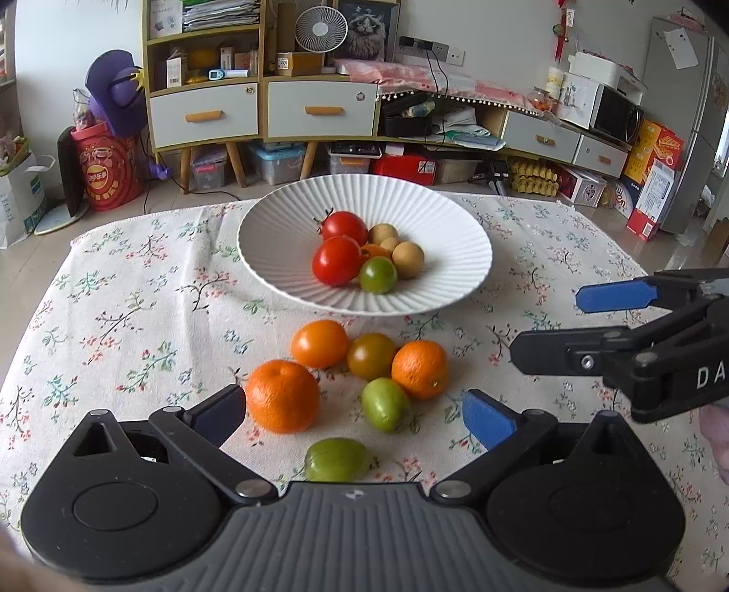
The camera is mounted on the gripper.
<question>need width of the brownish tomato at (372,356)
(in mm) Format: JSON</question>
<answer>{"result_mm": 28}</answer>
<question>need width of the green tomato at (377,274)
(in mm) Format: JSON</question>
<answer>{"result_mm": 28}</answer>
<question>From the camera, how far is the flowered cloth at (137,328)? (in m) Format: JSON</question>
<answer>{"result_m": 0.231}</answer>
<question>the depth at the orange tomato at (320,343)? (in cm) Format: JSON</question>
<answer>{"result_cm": 21.1}</answer>
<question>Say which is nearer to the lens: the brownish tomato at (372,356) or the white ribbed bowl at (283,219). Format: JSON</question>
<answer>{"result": "brownish tomato"}</answer>
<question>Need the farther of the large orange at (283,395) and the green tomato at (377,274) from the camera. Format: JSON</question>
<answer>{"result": "green tomato"}</answer>
